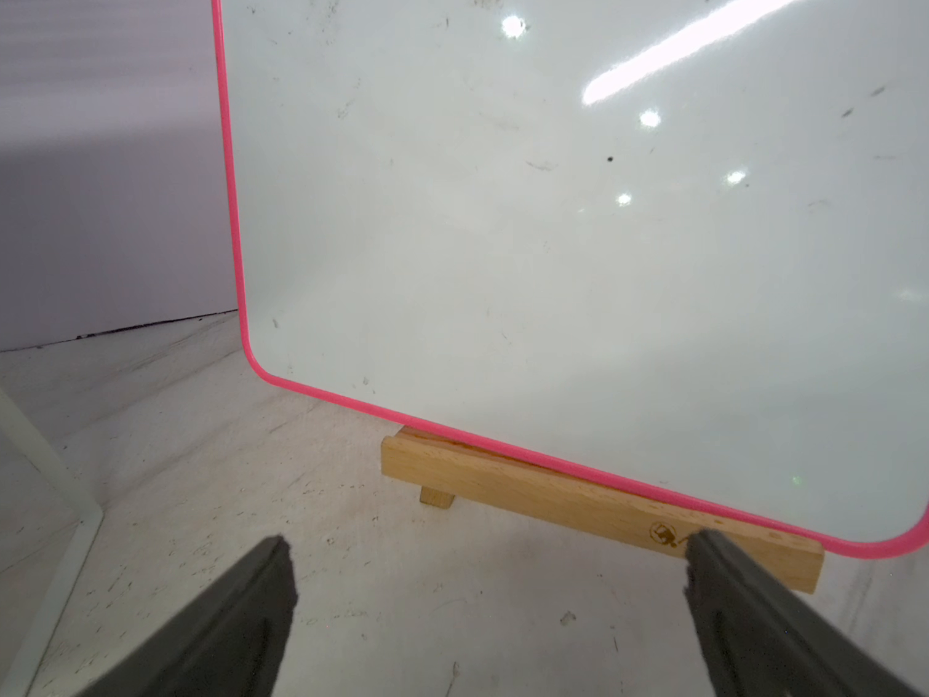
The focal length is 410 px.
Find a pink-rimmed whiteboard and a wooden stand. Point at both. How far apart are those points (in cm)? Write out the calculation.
Pink-rimmed whiteboard: at (605, 215), depth ~ 16.8 cm
Wooden stand: at (541, 489), depth ~ 18.9 cm
Difference across the image ~ 11.4 cm
Depth difference = 18.9 - 16.8 = 2.1 cm
Distance = sqrt(difference across the image**2 + depth difference**2) = sqrt(11.4**2 + 2.1**2) = 11.6 cm
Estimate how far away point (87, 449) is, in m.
0.294
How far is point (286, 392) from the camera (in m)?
0.333
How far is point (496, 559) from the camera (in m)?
0.220
